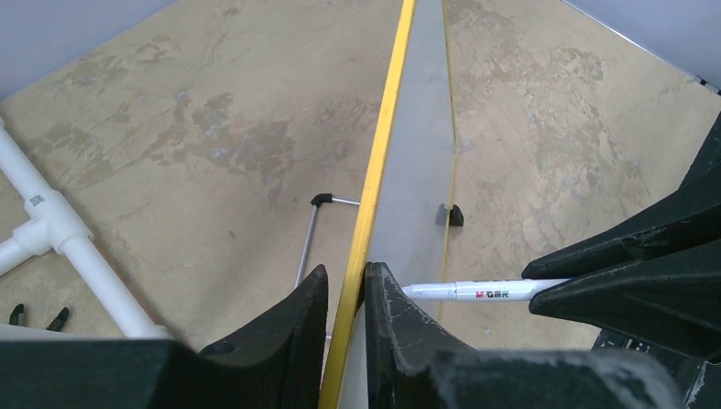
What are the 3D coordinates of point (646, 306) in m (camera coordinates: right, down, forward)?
(0.122, 0.043, 0.161)

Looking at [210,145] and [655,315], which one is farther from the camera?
[210,145]

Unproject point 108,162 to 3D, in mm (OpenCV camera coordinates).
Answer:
(-290, -48, 460)

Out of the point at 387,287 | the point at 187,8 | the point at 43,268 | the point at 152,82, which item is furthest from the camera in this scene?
the point at 187,8

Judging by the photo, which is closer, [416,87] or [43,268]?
[416,87]

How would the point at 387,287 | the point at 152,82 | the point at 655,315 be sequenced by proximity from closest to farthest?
the point at 387,287 → the point at 655,315 → the point at 152,82

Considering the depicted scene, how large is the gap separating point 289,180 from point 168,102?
0.191 metres

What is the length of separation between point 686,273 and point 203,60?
556mm

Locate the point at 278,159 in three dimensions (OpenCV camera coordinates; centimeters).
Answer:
(-9.7, -5.4, 47.6)

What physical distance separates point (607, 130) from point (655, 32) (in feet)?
0.814

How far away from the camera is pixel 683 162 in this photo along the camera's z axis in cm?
51.4

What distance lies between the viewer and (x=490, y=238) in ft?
1.476

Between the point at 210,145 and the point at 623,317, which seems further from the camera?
the point at 210,145

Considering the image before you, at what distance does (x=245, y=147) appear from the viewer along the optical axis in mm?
480

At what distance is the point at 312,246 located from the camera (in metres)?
0.434

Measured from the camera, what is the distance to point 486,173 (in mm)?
486

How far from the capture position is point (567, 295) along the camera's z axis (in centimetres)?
16.8

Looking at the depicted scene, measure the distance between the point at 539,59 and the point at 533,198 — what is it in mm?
238

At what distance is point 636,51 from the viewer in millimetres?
597

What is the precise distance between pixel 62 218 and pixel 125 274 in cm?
8.1

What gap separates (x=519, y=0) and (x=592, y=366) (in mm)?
728

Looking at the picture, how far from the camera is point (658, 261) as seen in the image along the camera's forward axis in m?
0.154

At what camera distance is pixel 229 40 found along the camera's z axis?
0.550m
